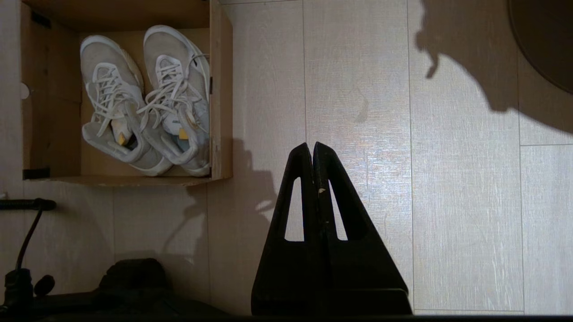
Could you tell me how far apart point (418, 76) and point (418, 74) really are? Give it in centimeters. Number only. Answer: 0.4
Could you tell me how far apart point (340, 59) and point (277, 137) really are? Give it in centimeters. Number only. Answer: 20.3
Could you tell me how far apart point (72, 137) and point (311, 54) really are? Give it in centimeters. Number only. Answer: 52.1
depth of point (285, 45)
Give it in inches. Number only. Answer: 23.2
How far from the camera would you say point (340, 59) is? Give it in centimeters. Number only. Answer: 58.4
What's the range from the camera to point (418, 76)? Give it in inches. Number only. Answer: 22.7
